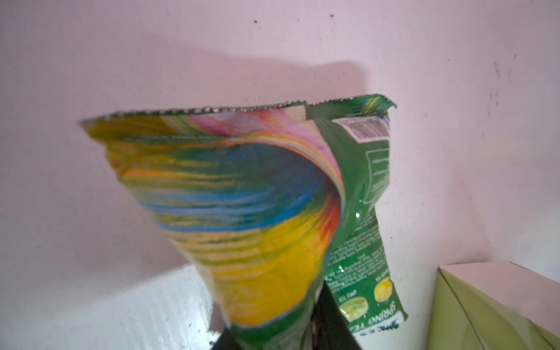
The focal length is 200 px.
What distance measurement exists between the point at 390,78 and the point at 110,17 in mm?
158

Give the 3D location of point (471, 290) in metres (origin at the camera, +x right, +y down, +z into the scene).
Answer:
(0.157, 0.092, 0.162)

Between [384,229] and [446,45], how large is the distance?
14.8 cm

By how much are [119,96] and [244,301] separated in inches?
3.60

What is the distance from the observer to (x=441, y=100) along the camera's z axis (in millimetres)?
163

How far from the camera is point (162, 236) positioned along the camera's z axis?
3.78 inches

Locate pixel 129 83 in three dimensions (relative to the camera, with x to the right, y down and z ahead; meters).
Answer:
(-0.066, -0.035, 0.084)

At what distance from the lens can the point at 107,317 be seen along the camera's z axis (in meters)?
0.09

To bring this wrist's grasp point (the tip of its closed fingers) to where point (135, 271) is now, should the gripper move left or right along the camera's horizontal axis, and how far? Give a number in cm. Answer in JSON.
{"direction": "left", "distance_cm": 6.9}

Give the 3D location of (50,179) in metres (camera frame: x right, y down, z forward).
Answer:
(-0.092, 0.003, 0.077)

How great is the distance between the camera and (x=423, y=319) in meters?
0.19

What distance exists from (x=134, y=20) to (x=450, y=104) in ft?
0.74

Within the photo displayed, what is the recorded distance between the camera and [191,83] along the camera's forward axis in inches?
3.63

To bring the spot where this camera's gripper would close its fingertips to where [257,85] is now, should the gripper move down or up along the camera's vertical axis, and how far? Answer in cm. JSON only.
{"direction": "up", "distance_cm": 9.4}

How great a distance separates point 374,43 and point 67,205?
18.2 centimetres

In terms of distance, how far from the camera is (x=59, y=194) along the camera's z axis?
79 mm

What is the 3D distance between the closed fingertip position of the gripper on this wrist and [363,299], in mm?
45

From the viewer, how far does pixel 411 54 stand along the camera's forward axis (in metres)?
0.14

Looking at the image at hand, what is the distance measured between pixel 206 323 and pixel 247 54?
137mm

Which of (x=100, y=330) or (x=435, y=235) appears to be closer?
(x=100, y=330)

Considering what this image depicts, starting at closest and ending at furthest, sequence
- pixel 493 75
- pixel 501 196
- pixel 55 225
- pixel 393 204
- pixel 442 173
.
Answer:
1. pixel 55 225
2. pixel 393 204
3. pixel 442 173
4. pixel 493 75
5. pixel 501 196

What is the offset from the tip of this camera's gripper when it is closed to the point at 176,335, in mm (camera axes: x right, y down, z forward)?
(-55, 30, 9)

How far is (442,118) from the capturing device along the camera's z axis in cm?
16.5

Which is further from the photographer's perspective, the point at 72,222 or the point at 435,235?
the point at 435,235

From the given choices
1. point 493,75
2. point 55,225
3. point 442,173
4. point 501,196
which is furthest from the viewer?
point 501,196

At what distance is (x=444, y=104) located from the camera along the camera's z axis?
0.541 feet

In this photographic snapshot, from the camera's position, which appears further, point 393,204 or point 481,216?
point 481,216
